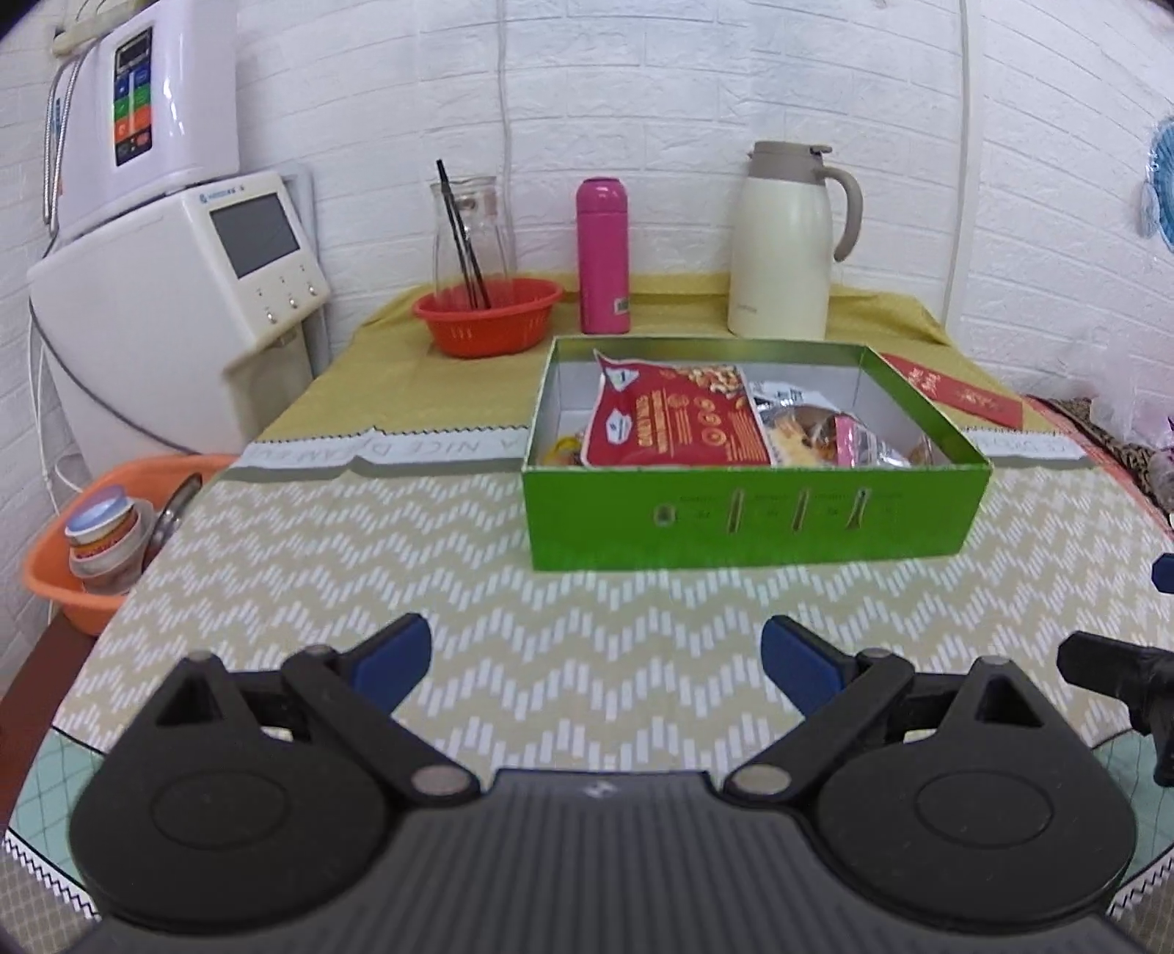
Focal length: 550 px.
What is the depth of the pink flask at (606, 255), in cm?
65.4
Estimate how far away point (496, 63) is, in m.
0.539
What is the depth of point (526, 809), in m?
0.051
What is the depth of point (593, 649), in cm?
26.1
